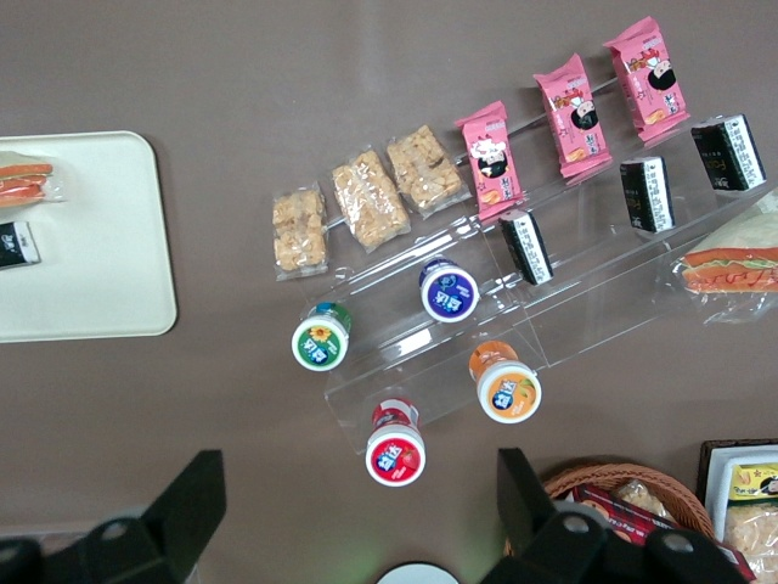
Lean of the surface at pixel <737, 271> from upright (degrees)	49
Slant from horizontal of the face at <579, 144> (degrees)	4
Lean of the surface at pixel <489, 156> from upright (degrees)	89
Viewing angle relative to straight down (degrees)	11
